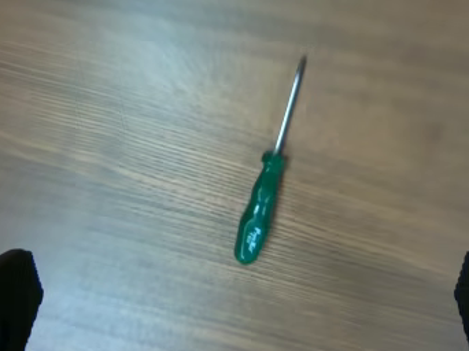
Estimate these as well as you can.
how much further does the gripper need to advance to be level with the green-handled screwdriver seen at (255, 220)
The green-handled screwdriver seen at (255, 220) is 149 mm ahead.
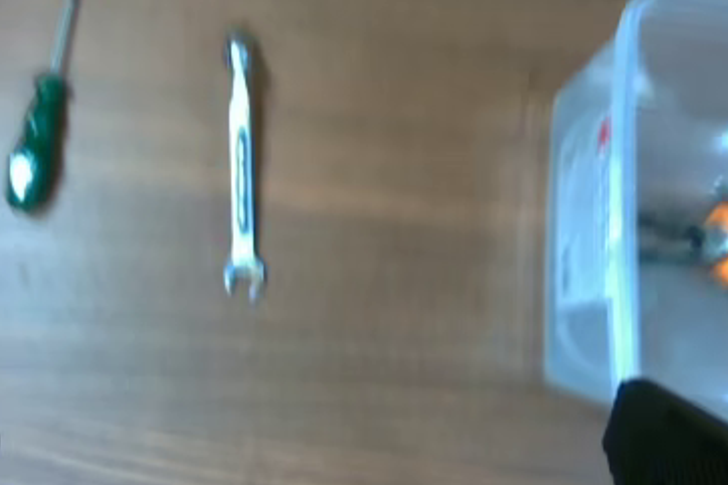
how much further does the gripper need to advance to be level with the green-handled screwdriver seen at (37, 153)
The green-handled screwdriver seen at (37, 153) is 231 mm ahead.
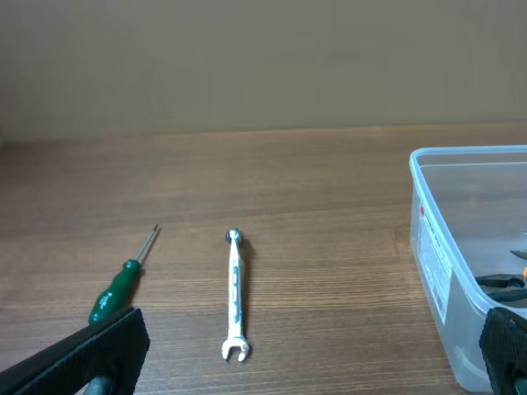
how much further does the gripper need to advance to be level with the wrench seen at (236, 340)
The wrench seen at (236, 340) is 124 mm ahead.
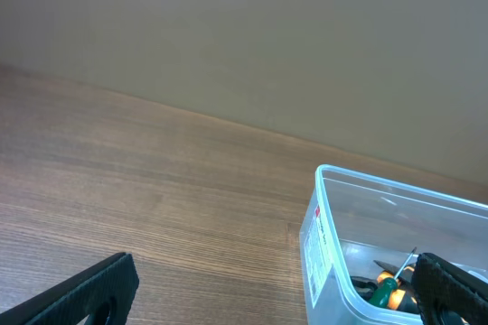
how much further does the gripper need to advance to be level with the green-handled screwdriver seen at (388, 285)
The green-handled screwdriver seen at (388, 285) is 146 mm ahead.
